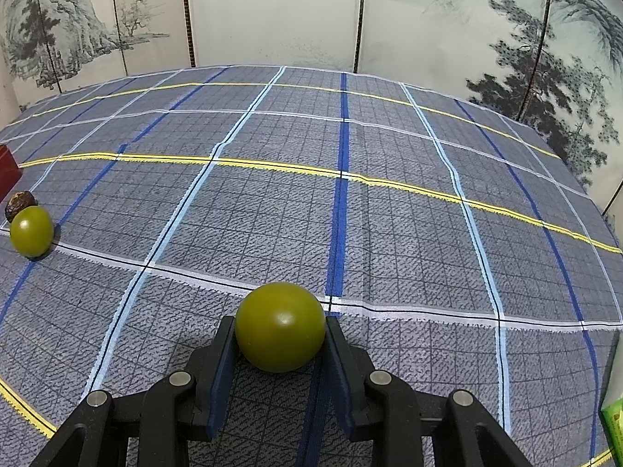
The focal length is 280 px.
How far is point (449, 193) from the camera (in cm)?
19.7
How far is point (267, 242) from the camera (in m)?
0.16
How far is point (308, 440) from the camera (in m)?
0.10
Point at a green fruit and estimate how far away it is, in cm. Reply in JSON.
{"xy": [281, 323], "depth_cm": 9.6}
